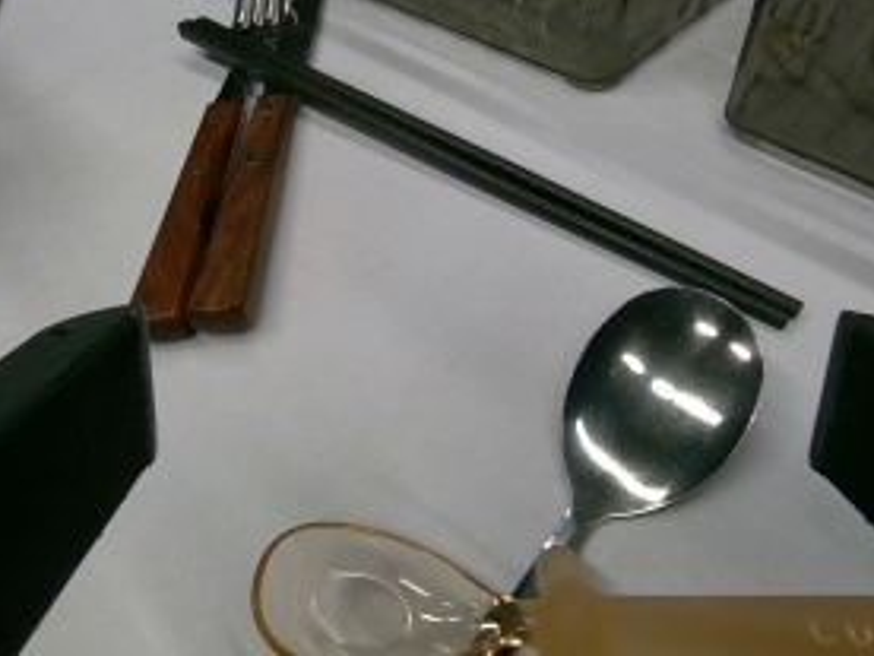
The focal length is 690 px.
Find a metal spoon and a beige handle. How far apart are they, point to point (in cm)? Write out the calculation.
Metal spoon: pixel (666, 381), depth ≈ 14.2 cm
Beige handle: pixel (590, 622), depth ≈ 11.5 cm
Offset across the image ≈ 4.3 cm
Depth offset = 14.2 - 11.5 = 2.7 cm
Straight-line distance = sqrt(offset across the image^2 + depth offset^2) = sqrt(4.3^2 + 2.7^2) = 5.1 cm
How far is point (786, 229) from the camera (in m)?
0.181
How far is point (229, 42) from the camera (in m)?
0.259
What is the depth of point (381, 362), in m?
0.169
